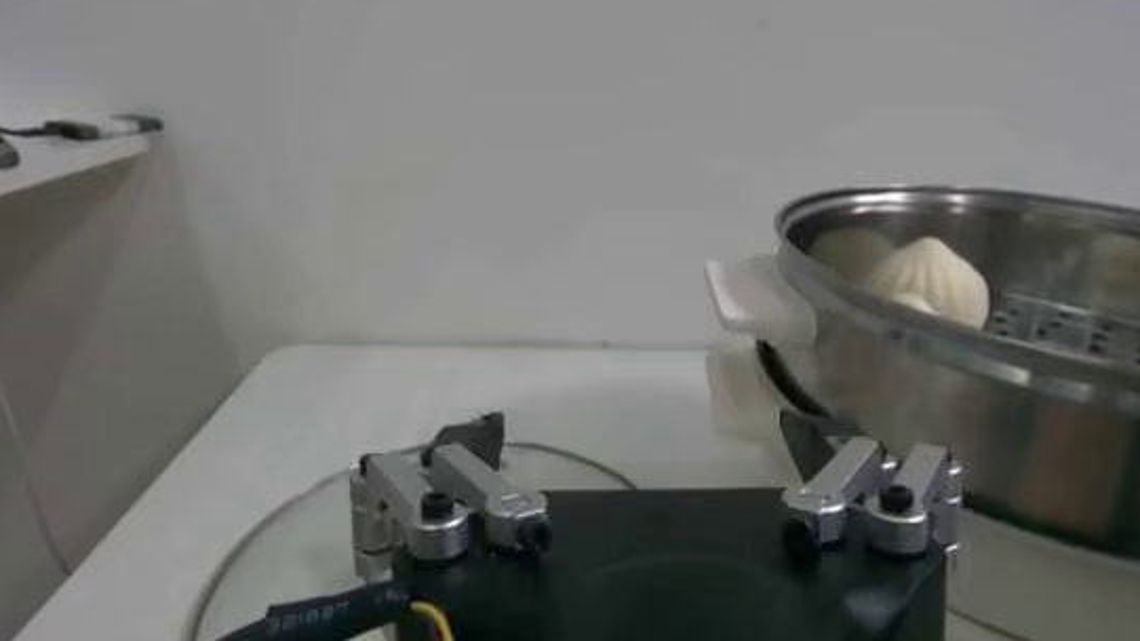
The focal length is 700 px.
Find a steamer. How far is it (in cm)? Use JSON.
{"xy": [1025, 361], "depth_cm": 24.6}
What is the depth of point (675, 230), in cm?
69.3
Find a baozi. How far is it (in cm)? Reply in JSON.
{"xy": [930, 279], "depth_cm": 42.6}
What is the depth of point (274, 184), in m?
0.66
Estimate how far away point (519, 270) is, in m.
0.70
